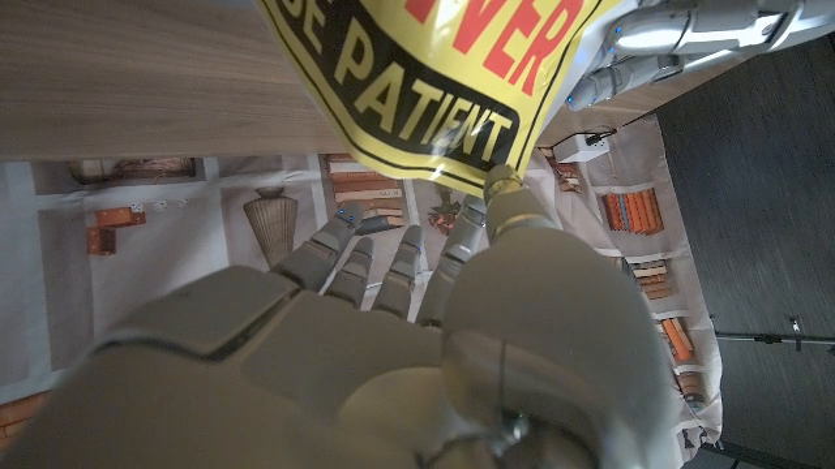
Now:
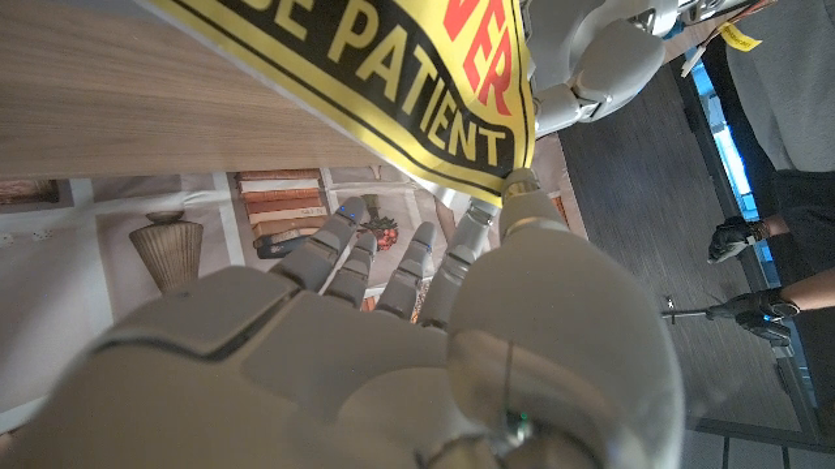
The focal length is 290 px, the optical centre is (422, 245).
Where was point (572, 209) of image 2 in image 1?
[668, 203]
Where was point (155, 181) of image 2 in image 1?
[263, 161]
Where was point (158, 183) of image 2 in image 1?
[265, 162]
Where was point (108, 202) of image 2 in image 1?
[229, 178]
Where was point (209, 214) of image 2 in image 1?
[303, 191]
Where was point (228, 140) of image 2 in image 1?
[323, 122]
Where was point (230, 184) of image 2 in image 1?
[320, 165]
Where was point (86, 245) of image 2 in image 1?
[214, 213]
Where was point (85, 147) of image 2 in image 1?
[217, 130]
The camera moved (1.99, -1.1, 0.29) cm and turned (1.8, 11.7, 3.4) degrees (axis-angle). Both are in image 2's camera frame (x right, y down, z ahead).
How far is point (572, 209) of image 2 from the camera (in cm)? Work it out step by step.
Match in image 1: (668, 203)
Lens distortion: small
Corrected for the turn = (668, 203) rotated by (-1.8, -11.7, -3.4) degrees = (577, 206)
Disparity in x = 577 − 572 = 5 px, too small to triangulate
Depth by eye ≈ 100.7 cm
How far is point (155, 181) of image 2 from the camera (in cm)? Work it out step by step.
Match in image 1: (263, 161)
Lens distortion: small
Corrected for the turn = (263, 161) rotated by (-1.8, -11.7, -3.4) degrees = (171, 172)
Disparity in x = 171 − 155 = 16 px
Pixels from centre = 171 − 422 = -251 px
Depth = (focal length × move right − pixels from centre × move ahead) / disparity = (290 × 1.99 − (-251) × 0.29) / 16 = (577.1 − (-72.79)) / 16 = 649.89 / 16 = 40.6 cm
